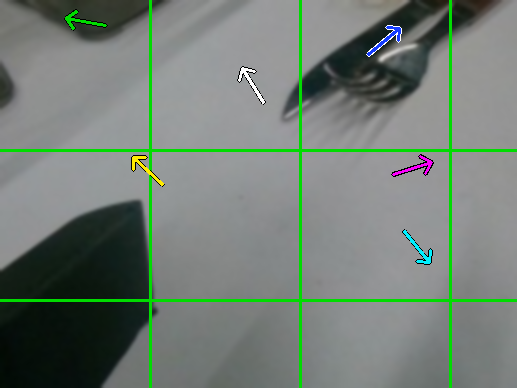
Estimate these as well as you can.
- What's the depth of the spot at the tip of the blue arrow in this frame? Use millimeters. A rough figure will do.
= 206
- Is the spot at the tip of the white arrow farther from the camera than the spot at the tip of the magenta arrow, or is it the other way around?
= spot at the tip of the white arrow
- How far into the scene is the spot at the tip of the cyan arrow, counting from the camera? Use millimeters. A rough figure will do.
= 140
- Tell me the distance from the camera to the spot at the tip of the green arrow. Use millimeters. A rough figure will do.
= 205
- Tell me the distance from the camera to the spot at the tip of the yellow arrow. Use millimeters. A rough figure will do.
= 169
